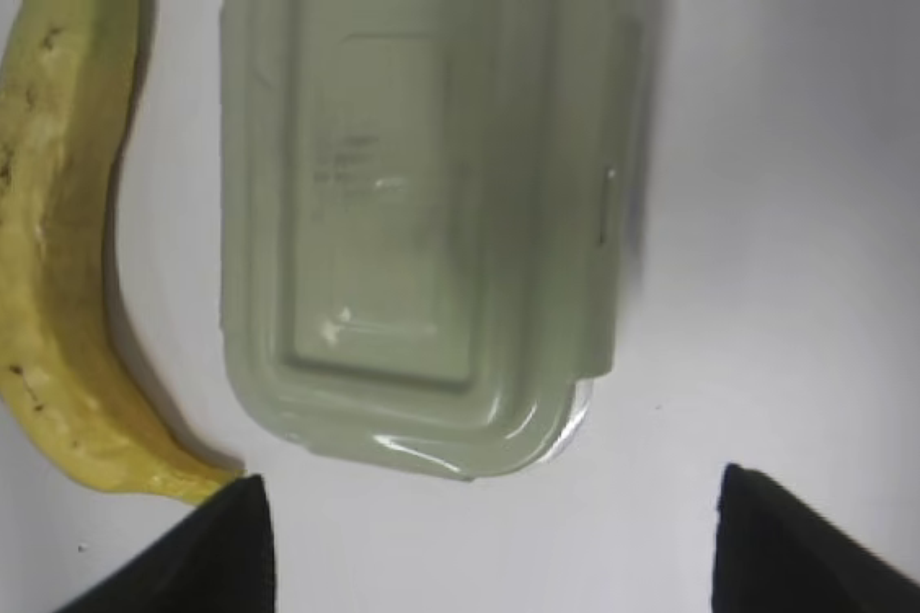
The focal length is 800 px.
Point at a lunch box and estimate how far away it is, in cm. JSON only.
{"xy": [433, 229], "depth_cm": 19.0}
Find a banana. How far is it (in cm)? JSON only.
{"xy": [56, 263], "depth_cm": 27.1}
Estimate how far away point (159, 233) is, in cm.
28.9
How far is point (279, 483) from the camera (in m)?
0.29
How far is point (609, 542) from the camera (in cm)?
25.4
